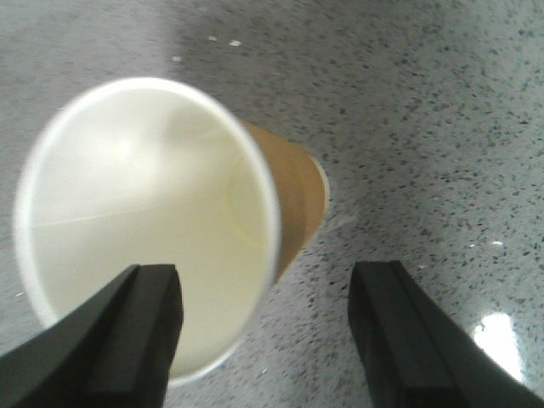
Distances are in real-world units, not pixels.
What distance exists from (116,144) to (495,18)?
0.18 m

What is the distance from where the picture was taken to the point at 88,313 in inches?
3.26

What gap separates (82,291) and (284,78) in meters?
0.15

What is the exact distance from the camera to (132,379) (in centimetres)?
6.9

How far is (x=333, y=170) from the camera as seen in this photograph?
23.1 centimetres

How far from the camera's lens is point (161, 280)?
0.324 ft

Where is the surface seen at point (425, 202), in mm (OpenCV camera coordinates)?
(83, 8, 216)

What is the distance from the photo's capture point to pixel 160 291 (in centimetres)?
9.4

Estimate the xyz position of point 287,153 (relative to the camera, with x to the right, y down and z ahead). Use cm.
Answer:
(1.1, -1.4, 17.8)

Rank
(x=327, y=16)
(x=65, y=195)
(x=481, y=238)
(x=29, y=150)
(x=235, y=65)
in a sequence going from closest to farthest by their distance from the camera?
(x=65, y=195)
(x=481, y=238)
(x=327, y=16)
(x=235, y=65)
(x=29, y=150)

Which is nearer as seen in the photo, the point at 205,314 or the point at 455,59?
the point at 205,314

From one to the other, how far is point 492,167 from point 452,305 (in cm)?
7.1

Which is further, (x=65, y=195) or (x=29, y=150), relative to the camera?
(x=29, y=150)

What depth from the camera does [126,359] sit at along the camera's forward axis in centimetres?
7.3

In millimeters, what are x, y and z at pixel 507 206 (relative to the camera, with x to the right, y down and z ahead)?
(118, 9, 203)

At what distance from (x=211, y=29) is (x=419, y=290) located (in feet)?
0.69

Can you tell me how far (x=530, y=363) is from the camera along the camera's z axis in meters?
0.20

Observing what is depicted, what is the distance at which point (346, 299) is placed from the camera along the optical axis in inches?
9.15

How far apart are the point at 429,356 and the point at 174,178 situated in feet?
0.41

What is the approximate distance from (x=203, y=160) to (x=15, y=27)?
228 millimetres

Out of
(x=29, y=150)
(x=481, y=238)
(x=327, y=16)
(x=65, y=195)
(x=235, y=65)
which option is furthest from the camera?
(x=29, y=150)

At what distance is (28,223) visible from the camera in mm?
146

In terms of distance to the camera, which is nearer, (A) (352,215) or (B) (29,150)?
(A) (352,215)
